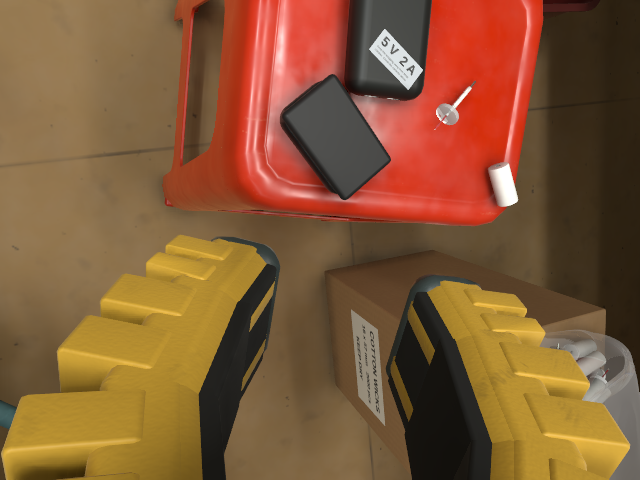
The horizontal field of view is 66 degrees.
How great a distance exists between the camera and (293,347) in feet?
3.03

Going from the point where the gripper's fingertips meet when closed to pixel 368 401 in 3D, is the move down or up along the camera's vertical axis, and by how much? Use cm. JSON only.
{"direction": "down", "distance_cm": 24.3}

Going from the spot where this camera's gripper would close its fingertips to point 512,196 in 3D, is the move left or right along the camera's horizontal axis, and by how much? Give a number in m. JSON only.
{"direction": "right", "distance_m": 0.170}

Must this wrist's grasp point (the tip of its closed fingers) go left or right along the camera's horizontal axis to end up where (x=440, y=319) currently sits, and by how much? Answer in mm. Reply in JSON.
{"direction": "right", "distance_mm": 22}

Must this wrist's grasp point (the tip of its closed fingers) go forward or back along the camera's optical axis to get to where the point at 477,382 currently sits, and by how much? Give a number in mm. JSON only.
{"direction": "back", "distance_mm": 29}

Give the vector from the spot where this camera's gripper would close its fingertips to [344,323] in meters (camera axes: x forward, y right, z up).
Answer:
(0.741, 0.039, -0.123)

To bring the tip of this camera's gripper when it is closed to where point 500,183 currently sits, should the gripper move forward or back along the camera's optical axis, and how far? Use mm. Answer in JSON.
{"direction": "forward", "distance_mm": 325}

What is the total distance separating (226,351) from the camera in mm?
84

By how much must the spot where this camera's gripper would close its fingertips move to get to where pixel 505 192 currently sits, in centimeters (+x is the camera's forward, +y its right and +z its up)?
(32.7, 16.4, 6.6)

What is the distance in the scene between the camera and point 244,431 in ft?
3.02

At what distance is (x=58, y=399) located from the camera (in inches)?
2.60

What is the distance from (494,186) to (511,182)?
15mm

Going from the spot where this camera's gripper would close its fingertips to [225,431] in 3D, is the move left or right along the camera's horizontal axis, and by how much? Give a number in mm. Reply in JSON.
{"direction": "left", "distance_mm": 22}

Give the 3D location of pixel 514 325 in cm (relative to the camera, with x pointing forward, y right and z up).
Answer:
(10.3, 4.1, -1.8)

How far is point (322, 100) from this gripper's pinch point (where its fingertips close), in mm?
272

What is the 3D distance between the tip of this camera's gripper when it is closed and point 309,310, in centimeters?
81.4

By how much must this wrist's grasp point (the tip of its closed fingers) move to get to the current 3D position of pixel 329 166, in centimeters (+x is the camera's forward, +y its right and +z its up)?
(25.2, 0.4, 7.8)

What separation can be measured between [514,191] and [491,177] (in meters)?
0.02

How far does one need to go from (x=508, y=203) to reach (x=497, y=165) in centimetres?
3.6

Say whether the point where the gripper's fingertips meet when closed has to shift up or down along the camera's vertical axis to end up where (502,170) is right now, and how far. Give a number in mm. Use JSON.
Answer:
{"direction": "up", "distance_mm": 85}
